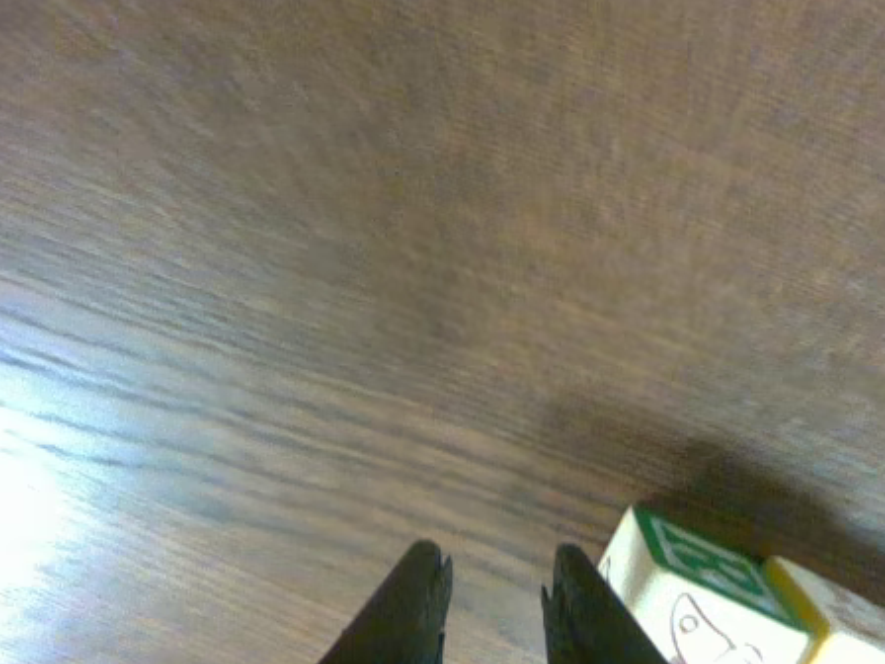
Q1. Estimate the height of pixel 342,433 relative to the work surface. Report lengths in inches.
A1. 0.0

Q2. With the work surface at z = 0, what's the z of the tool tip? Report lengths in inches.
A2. 1.6

